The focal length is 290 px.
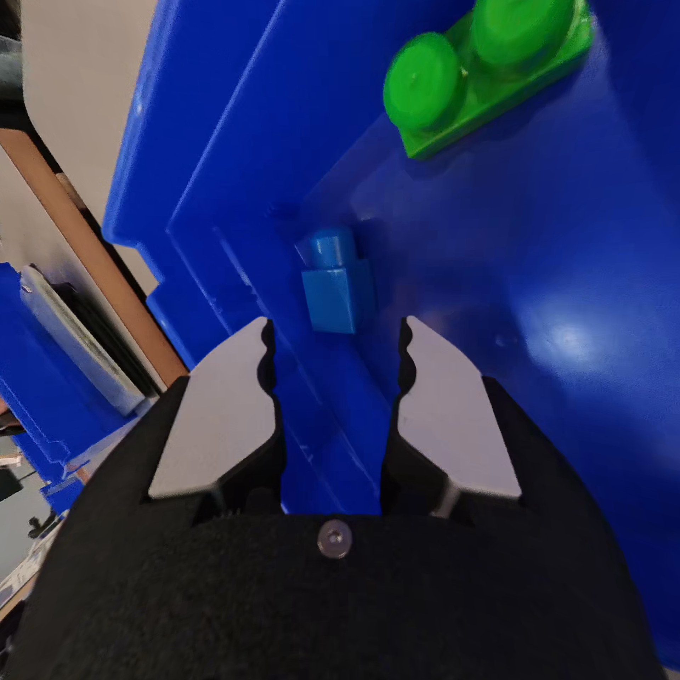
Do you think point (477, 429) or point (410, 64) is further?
point (410, 64)

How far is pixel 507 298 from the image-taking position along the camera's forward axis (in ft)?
0.48

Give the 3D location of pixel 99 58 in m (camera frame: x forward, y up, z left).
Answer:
(0.234, 0.230, 0.197)

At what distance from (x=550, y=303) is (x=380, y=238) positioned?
93 mm

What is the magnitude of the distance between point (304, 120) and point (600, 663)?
17.0cm

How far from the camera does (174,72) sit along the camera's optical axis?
0.08 metres

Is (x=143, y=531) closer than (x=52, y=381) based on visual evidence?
Yes

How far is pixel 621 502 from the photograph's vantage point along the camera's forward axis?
155 millimetres

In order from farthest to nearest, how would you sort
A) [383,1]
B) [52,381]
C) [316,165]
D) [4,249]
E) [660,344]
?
1. [4,249]
2. [52,381]
3. [316,165]
4. [660,344]
5. [383,1]

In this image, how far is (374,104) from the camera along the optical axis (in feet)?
0.44

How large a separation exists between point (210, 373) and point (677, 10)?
0.19 m

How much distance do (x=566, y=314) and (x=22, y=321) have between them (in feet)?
2.00

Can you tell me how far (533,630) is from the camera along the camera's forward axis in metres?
0.04

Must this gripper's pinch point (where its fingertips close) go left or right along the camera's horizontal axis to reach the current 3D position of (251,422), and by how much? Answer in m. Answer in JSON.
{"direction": "left", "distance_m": 0.022}

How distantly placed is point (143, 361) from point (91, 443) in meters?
0.16

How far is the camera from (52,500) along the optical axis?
3.875ft

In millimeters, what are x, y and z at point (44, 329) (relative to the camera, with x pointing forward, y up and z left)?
(409, 15, 423)

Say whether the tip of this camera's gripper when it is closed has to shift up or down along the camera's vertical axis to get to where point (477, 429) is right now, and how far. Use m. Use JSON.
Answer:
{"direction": "down", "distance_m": 0.032}

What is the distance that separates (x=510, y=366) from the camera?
15.8cm

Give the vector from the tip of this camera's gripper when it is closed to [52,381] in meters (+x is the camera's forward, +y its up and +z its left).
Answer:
(0.252, -0.067, 0.397)

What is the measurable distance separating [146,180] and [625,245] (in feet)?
0.64

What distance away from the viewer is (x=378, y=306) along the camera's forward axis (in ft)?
0.61

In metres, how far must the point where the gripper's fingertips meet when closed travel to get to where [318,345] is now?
0.05

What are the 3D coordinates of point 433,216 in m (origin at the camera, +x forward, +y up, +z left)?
(0.149, 0.065, -0.049)

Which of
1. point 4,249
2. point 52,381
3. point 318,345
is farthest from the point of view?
point 4,249

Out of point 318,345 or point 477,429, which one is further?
point 318,345

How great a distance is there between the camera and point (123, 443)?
6.9 cm
